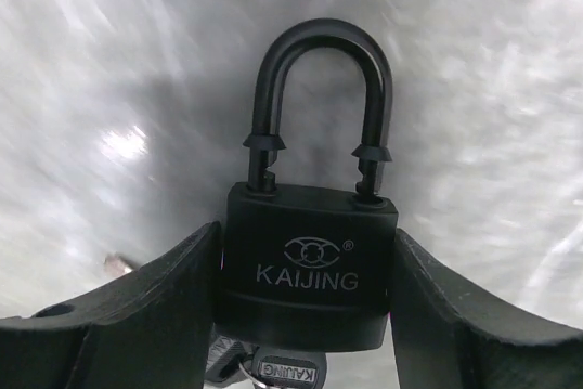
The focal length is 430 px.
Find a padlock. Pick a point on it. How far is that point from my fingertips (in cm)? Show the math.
Where the fingertips would meet: at (307, 235), depth ~ 14.9 cm
Padlock: at (302, 276), depth ~ 13.1 cm
Forward = object depth - fingertip depth = 13.1 - 14.9 = -1.8 cm
Right of the fingertips ~ -0.1 cm
Down from the fingertips ~ 1.1 cm
Straight-line distance = sqrt(forward**2 + right**2 + down**2) = sqrt((-1.8)**2 + (-0.1)**2 + 1.1**2) = 2.1 cm
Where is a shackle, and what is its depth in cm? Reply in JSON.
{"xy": [324, 33], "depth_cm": 12.0}
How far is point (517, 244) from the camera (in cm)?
18.7
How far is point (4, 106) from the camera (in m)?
0.120
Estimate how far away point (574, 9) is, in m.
0.142
